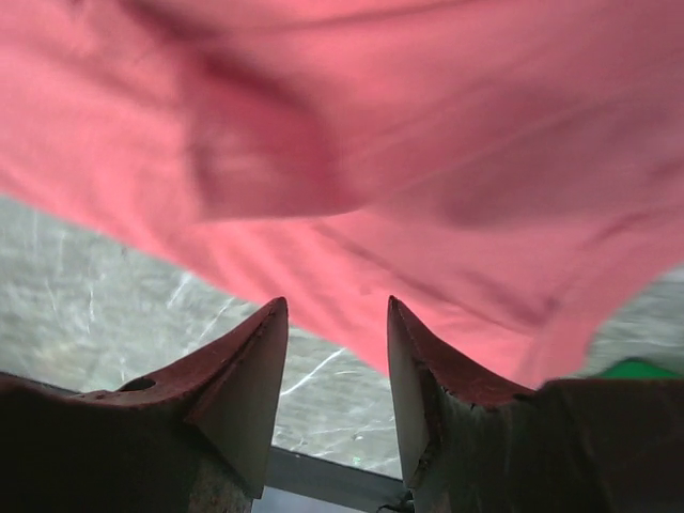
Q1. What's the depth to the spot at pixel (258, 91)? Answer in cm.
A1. About 15.7 cm from the camera.

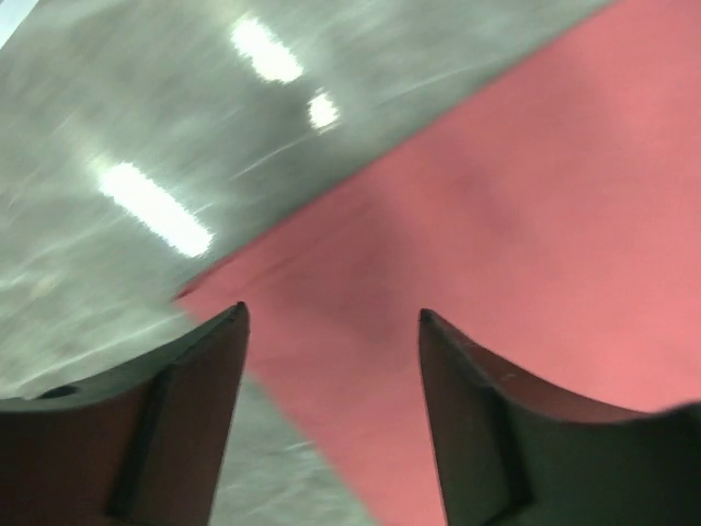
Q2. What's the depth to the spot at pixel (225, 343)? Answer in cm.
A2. About 12.2 cm from the camera.

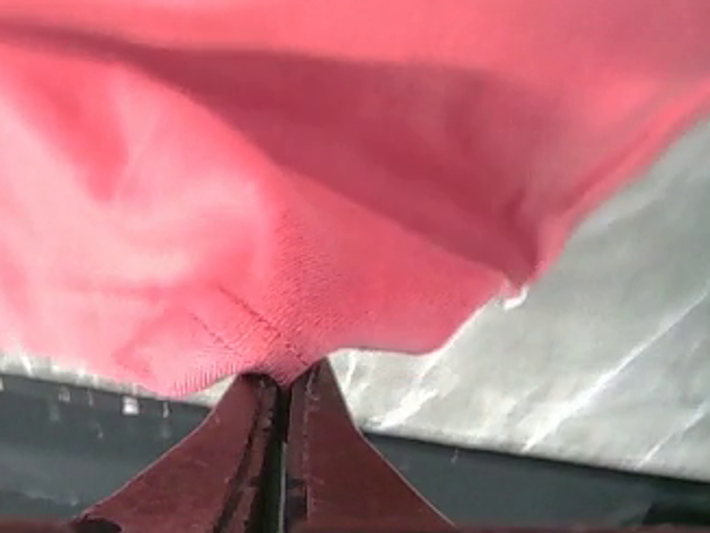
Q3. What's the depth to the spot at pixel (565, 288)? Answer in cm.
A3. About 26.2 cm from the camera.

